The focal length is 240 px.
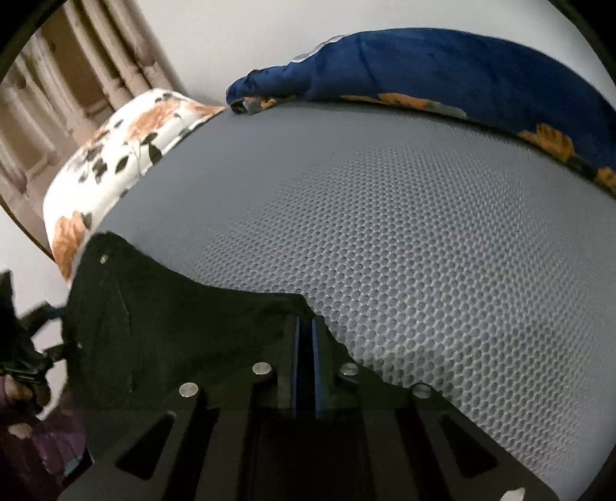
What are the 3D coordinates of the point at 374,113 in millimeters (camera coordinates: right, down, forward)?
(84, -180, 245)

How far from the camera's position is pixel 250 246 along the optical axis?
0.576 feet

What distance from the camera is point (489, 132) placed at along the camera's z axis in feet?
0.552

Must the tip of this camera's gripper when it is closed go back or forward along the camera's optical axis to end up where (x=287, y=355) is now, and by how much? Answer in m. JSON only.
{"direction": "back", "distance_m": 0.042}

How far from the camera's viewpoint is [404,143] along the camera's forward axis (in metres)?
0.192

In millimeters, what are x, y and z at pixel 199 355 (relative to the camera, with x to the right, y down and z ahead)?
(-63, 56, 117)

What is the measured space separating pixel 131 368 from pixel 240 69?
0.715 meters

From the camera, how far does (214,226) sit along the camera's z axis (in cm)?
20.8

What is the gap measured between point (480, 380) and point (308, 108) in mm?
386

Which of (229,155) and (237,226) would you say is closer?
(237,226)

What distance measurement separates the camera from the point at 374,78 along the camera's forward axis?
20.7 centimetres

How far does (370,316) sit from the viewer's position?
0.117m

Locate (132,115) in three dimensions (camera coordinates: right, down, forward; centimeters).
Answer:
(-54.9, -44.5, 47.6)

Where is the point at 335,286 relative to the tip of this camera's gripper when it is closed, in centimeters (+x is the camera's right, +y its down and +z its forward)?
(1.5, -2.0, 0.4)

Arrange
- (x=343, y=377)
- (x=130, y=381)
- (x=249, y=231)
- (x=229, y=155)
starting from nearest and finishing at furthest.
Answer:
(x=343, y=377)
(x=130, y=381)
(x=249, y=231)
(x=229, y=155)

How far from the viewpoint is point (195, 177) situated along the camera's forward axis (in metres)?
0.298

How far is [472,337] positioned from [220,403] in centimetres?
11.4

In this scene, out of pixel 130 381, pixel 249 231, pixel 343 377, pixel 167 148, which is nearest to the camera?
pixel 343 377

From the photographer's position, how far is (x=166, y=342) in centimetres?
12.2

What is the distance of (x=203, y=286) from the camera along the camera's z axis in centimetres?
15.1

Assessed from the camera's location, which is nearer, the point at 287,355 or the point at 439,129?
the point at 287,355

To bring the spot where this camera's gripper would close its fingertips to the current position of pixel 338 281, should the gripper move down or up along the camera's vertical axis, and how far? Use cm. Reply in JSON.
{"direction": "up", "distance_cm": 2.3}

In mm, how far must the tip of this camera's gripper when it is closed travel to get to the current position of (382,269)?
51

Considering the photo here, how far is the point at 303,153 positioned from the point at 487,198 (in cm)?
18.3

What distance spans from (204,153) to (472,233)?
1.313ft

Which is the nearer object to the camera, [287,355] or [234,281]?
[287,355]

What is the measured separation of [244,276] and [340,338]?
81 mm
